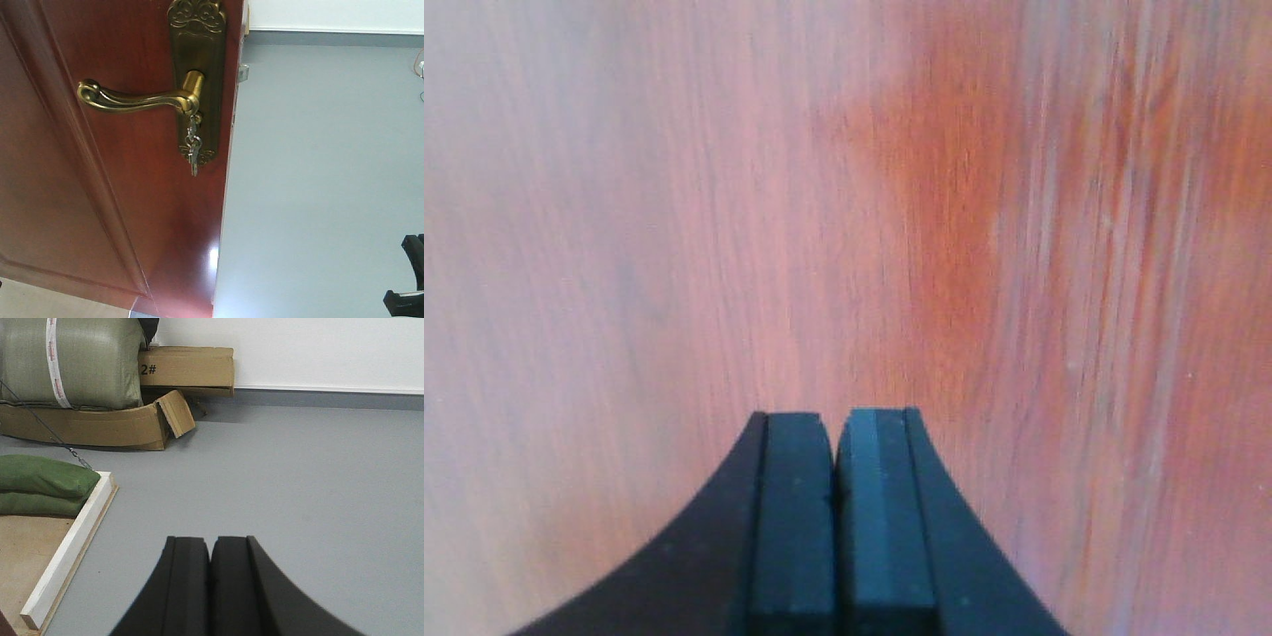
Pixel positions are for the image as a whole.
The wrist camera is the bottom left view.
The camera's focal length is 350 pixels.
<question>From the camera, how far is the large green sack @ [70, 358]?</question>
<answer>Approx. 1.53 m.</answer>
<question>Not the pixel distance, the real one: how far is the large green sack @ [70, 358] from the point at [6, 470]?</question>
<answer>Approx. 0.56 m.</answer>
<question>Tell which is farther away: the point at [214, 365] or the point at [6, 470].</question>
<answer>The point at [214, 365].</answer>
<question>From where the camera stands, is the point at [63, 509] or the point at [331, 461] closer?</question>
<answer>The point at [63, 509].</answer>
<question>Where along the depth axis is the point at [261, 575], counting from the camera?</question>
<answer>Approx. 0.11 m.</answer>
